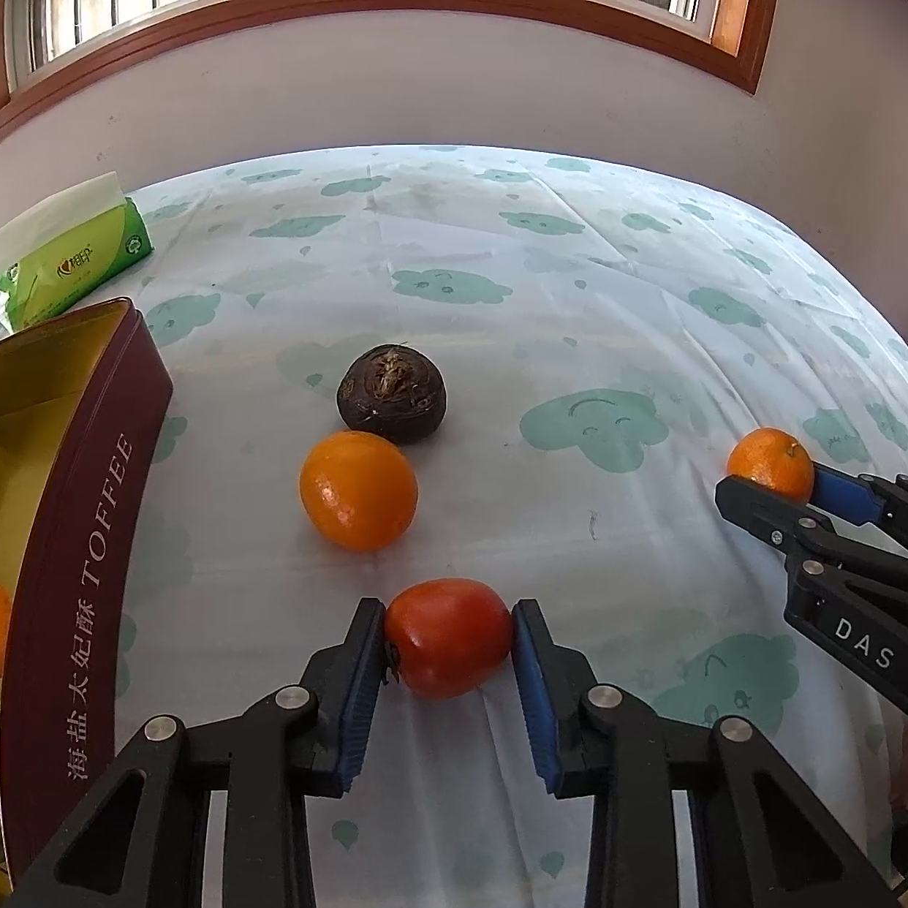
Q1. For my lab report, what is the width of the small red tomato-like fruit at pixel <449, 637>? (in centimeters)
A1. 3.1 centimeters

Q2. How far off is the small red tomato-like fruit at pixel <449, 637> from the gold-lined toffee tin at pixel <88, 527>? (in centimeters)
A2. 11.8 centimeters

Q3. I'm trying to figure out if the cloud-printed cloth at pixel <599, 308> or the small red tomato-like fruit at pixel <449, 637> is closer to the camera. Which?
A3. The small red tomato-like fruit

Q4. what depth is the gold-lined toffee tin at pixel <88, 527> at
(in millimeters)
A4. 110 millimeters

